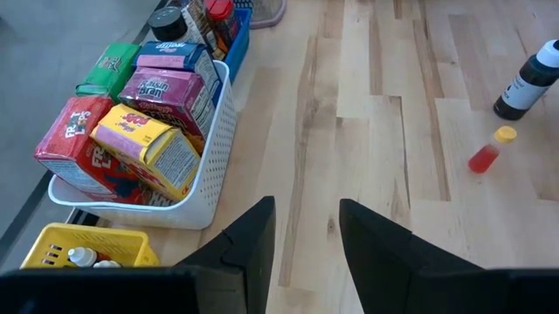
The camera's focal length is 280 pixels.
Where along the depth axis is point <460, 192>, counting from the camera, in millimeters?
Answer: 311 millimeters.
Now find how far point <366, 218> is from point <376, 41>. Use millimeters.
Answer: 449 millimeters.
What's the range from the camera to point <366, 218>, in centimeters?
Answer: 8.5 centimeters.
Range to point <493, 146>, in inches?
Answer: 11.3 inches.
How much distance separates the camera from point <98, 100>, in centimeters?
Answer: 26.2 centimeters.
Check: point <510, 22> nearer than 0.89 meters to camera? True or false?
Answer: True.
